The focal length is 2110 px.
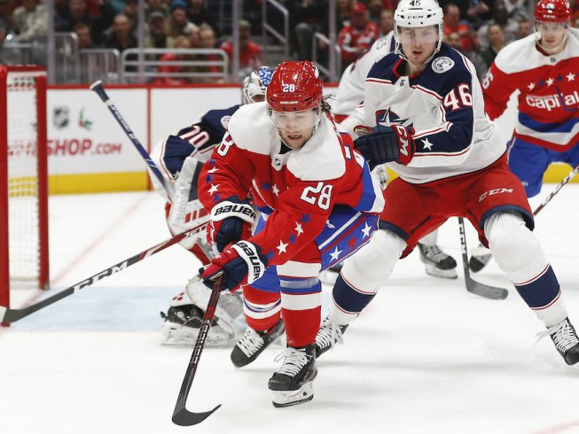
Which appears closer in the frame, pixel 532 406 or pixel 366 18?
pixel 532 406

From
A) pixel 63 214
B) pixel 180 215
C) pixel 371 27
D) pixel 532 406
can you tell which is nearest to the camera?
pixel 532 406

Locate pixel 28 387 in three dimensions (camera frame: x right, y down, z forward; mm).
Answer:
(-710, 465, 5761)

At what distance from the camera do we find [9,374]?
19.8ft

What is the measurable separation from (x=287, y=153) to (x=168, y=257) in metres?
4.72

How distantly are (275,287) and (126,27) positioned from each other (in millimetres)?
9702

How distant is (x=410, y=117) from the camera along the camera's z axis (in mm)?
6320

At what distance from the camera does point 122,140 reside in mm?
14542

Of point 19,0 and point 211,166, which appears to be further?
point 19,0

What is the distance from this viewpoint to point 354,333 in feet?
23.1

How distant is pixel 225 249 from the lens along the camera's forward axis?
5.14 metres

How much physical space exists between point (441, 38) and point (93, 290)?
9.02 ft

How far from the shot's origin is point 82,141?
1423 centimetres

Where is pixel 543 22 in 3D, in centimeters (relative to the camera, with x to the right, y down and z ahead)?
(100, -77, 832)

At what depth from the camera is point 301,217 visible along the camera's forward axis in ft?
16.9

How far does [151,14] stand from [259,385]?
10.2 metres

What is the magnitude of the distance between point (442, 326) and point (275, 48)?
9444 mm

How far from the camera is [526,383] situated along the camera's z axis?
576cm

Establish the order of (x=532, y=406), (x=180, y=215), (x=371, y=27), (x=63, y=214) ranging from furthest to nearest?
(x=371, y=27) > (x=63, y=214) > (x=180, y=215) > (x=532, y=406)

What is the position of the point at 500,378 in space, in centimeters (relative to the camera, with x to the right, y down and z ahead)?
(59, 45, 588)

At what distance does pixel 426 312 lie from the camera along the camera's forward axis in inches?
304

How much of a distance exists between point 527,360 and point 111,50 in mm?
9267

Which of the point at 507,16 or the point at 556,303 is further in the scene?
the point at 507,16
